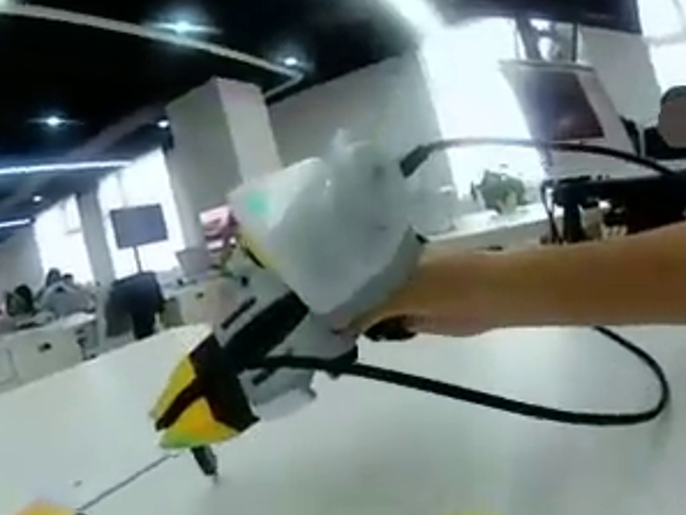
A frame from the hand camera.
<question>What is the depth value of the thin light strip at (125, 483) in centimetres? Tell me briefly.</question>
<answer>The camera is 32.9 centimeters from the thin light strip at (125, 483).</answer>
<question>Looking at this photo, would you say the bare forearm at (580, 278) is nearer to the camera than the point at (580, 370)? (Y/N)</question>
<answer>Y</answer>
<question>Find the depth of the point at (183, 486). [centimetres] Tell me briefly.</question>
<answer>Depth: 31.8 centimeters.</answer>
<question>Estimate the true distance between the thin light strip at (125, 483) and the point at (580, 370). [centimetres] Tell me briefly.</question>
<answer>38.8 centimeters</answer>
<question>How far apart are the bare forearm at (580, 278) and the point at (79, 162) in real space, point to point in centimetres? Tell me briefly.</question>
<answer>Straight line: 602.0 centimeters.</answer>
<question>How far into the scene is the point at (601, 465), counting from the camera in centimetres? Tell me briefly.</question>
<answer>That's 23.5 centimeters.</answer>
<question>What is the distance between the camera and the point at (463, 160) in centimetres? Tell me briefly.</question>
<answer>497.6 centimeters from the camera.</answer>
